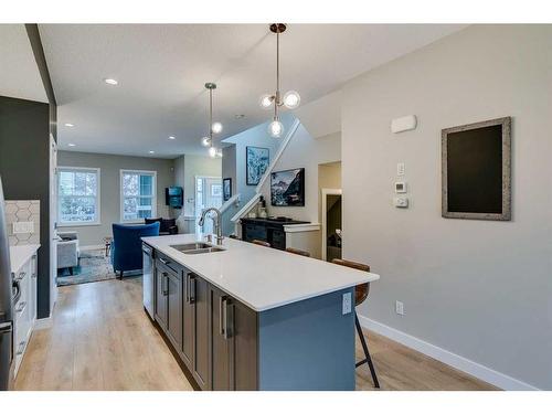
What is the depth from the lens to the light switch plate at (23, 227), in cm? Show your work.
Edges: (12, 227), (34, 227)
Actual size across the line of sight: about 23.0 cm
Apparent size = 34 - 12 = 22 px
Focal length: about 290 px
Distance from the camera = focal length * actual size / apparent size = 290 * 23.0 / 22 = 303.2 cm
